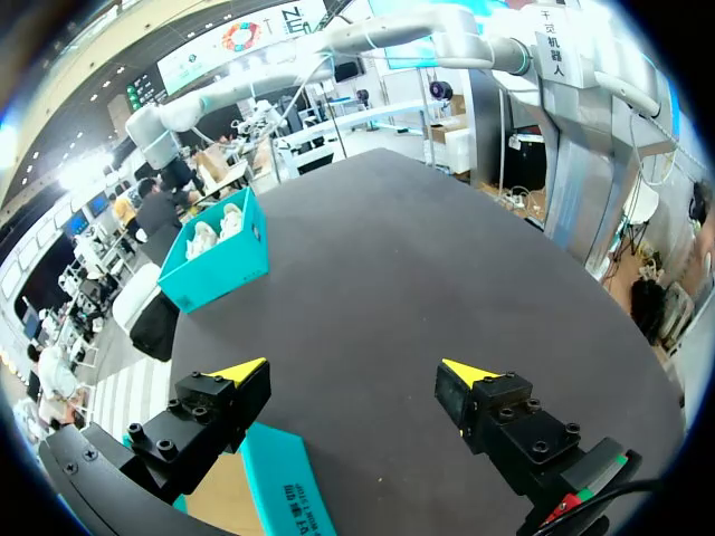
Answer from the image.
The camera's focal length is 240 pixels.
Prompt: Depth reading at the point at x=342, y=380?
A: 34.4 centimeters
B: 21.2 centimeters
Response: A: 34.4 centimeters

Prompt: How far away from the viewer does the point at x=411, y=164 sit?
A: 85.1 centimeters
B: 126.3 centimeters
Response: A: 85.1 centimeters

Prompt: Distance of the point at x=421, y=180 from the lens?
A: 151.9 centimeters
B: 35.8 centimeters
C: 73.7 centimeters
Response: C: 73.7 centimeters

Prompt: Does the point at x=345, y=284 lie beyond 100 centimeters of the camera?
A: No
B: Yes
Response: A: No

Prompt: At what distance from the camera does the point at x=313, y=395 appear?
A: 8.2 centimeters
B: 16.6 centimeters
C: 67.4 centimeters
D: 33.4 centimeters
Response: D: 33.4 centimeters

